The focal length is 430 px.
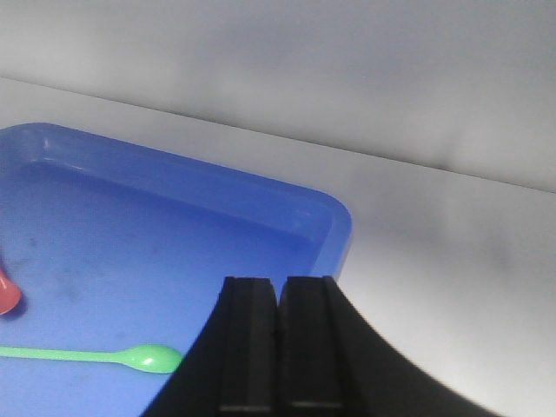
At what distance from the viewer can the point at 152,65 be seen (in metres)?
0.495

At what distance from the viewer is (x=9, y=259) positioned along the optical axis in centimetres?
29.8

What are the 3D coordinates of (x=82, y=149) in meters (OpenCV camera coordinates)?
(-0.176, -0.039, 0.387)

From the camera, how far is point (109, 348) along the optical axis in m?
0.246

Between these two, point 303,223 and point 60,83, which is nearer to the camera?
point 303,223

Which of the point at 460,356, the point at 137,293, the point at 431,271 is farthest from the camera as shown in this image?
the point at 431,271

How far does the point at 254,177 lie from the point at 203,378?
0.901 ft

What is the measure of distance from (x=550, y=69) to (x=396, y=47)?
0.128 metres

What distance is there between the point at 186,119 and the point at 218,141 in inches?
2.58

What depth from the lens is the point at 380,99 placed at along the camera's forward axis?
1.392 ft

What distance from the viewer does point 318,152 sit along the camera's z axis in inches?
17.73

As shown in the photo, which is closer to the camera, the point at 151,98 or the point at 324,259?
the point at 324,259

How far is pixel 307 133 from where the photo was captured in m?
0.474

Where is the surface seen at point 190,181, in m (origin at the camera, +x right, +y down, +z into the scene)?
(-0.073, -0.010, 0.356)

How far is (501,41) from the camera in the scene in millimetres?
363

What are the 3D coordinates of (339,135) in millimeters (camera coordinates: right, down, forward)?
(66, -62, 462)

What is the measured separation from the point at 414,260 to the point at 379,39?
0.205 metres

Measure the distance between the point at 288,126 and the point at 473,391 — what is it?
31.5 centimetres

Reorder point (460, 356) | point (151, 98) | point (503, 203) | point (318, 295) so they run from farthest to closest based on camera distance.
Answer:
point (151, 98) > point (503, 203) > point (460, 356) > point (318, 295)

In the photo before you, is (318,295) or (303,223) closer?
(318,295)

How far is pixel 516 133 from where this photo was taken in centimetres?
39.8

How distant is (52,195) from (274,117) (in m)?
0.234

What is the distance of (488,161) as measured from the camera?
0.422 meters
